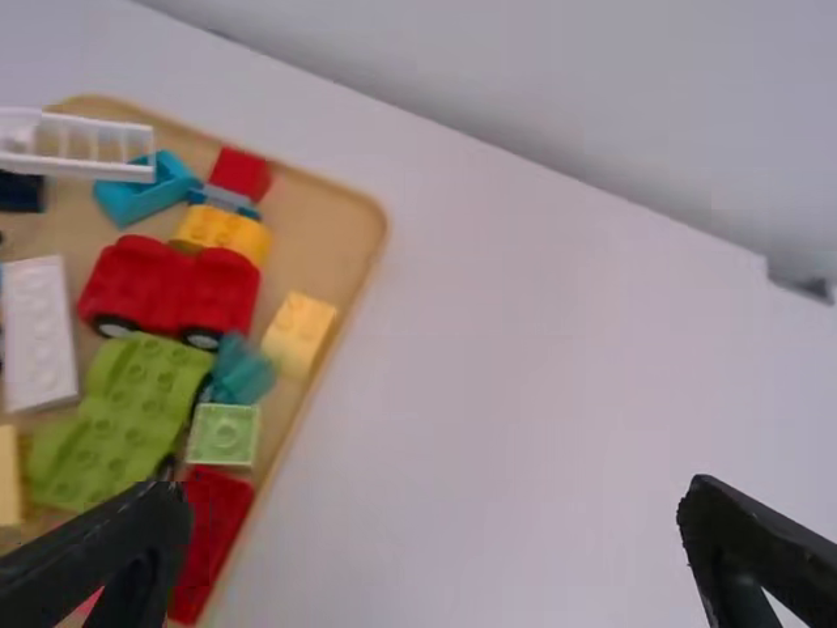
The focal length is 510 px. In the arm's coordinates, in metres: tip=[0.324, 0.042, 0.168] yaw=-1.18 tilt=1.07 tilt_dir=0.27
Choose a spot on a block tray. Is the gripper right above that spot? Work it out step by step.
Block tray: pixel (343, 216)
Spot straight below the gripper: (350, 606)
Gap right in the picture ≈ -0.026 m
Gap up in the picture ≈ 0.259 m
Picture right, in the arm's axes = (cos(yaw), sin(yaw)) = (cos(-1.18), sin(-1.18)) = (0.381, -0.925)
Picture up, in the arm's axes = (-sin(yaw), cos(yaw)) = (0.925, 0.381)
Move = gap right · picture right + gap up · picture up = -0.026 · (0.381, -0.925) + 0.259 · (0.925, 0.381) = (0.230, 0.123) m
Target = tip + move = (0.324, 0.042) + (0.230, 0.123) = (0.554, 0.165) m
Distance to move = √(0.230² + 0.123²) = 0.261 m
Lined up (within 0.02 m)? 0.261 ≥ 0.02, so no
